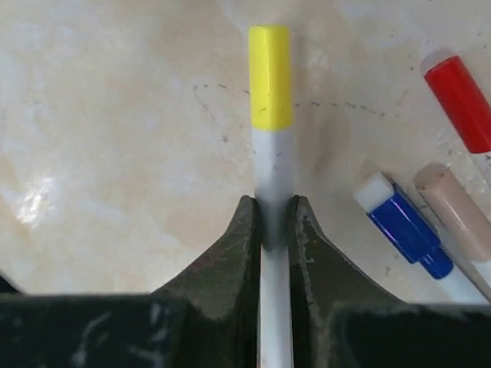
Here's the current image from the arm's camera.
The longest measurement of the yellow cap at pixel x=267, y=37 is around 3.1 cm.
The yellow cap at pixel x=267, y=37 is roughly 1.2 cm across.
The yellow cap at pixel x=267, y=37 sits 13.5 cm from the camera.
